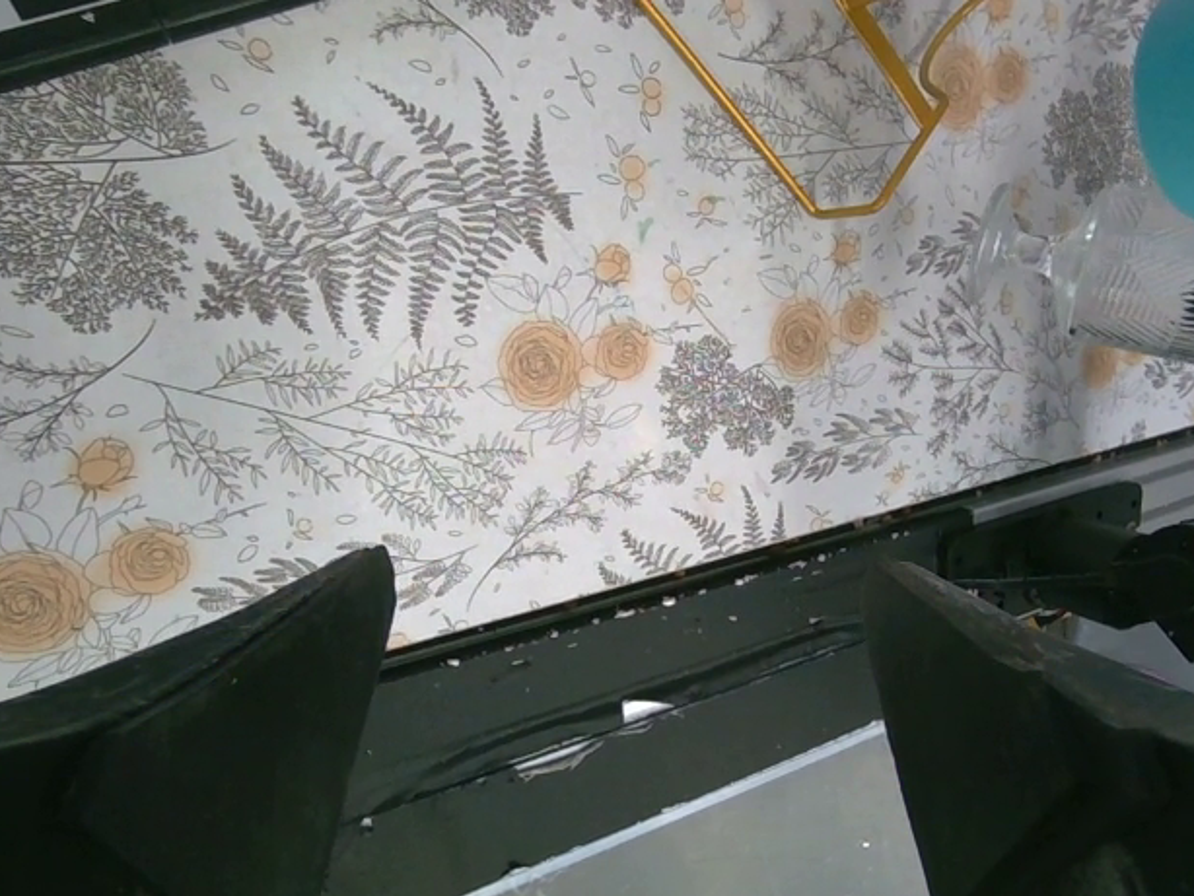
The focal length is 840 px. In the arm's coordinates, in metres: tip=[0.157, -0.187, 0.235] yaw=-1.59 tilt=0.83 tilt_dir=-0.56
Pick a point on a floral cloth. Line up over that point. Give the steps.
Floral cloth: at (364, 273)
Going straight down, the gripper lands at: (362, 432)
Error right in the image: about 0.004 m
Error up in the image: about 0.064 m
Image right, in the arm's axes = (cos(yaw), sin(yaw)) = (cos(-1.59), sin(-1.59)) = (-0.019, -1.000)
Image up, in the arm's axes = (-sin(yaw), cos(yaw)) = (1.000, -0.019)
Move = error right * image right + error up * image up = 0.004 * (-0.019, -1.000) + 0.064 * (1.000, -0.019) = (0.064, -0.005) m
Target = tip + move = (0.157, -0.187) + (0.064, -0.005) = (0.221, -0.192) m
Length of the move = sqrt(0.064^2 + (-0.005)^2) = 0.064 m
Lined up before the move (within 0.02 m)? 0.064 >= 0.02, so no
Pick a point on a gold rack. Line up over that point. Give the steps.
Gold rack: at (924, 102)
Going straight down, the gripper lands at: (362, 432)
Error right in the image: about 0.255 m
Error up in the image: about 0.148 m
Image right, in the arm's axes = (cos(yaw), sin(yaw)) = (cos(-1.59), sin(-1.59)) = (-0.019, -1.000)
Image up, in the arm's axes = (-sin(yaw), cos(yaw)) = (1.000, -0.019)
Move = error right * image right + error up * image up = 0.255 * (-0.019, -1.000) + 0.148 * (1.000, -0.019) = (0.143, -0.258) m
Target = tip + move = (0.157, -0.187) + (0.143, -0.258) = (0.300, -0.445) m
Length of the move = sqrt(0.143^2 + (-0.258)^2) = 0.295 m
Lined up before the move (within 0.02 m)? 0.295 >= 0.02, so no
